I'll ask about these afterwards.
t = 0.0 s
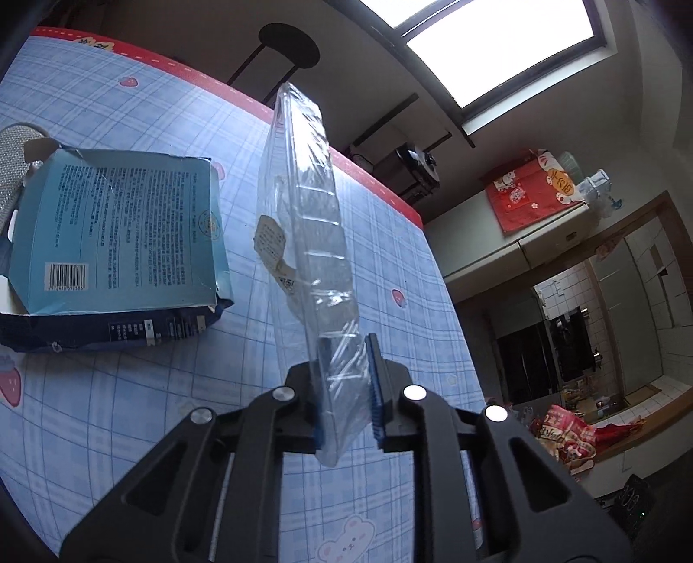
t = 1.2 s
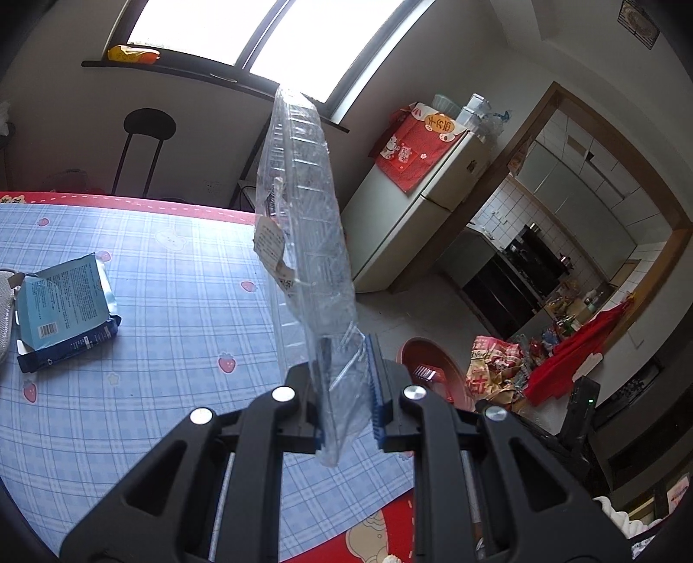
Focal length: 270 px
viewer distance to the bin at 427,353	712 millimetres
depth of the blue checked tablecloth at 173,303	337 millimetres
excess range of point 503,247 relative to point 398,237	1652 millimetres
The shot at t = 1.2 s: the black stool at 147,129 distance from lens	709 millimetres
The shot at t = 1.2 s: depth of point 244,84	1052 millimetres
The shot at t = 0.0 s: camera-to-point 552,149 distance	1297 millimetres
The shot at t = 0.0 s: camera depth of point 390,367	92 millimetres
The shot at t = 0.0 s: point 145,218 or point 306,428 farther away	Point 145,218
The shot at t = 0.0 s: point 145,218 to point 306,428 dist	153 millimetres
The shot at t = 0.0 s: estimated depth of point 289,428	64 millimetres
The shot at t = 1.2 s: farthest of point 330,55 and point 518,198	Point 518,198
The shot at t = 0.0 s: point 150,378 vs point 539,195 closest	Point 150,378
